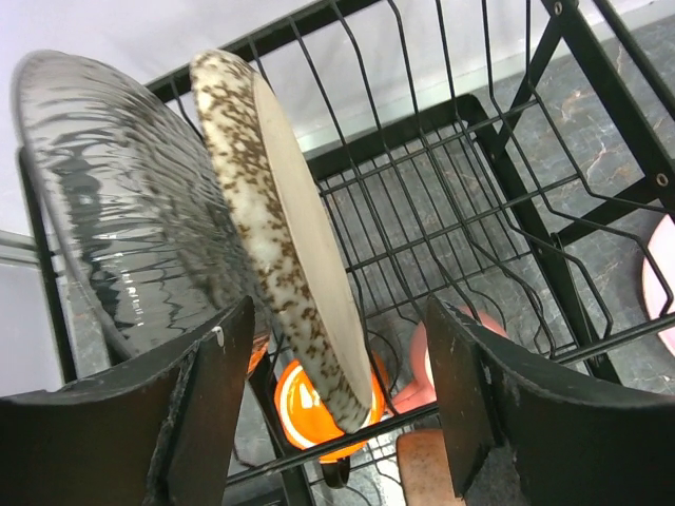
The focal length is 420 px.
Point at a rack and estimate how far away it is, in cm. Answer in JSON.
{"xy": [444, 206], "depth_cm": 42.9}
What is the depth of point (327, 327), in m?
0.14
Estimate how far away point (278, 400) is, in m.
0.32
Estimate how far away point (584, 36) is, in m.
0.19
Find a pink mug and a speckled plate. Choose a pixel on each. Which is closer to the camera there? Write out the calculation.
Pink mug: at (411, 395), depth ≈ 33.9 cm
Speckled plate: at (264, 176), depth ≈ 13.2 cm
Compare the depths: 13.2 < 33.9
Answer: speckled plate
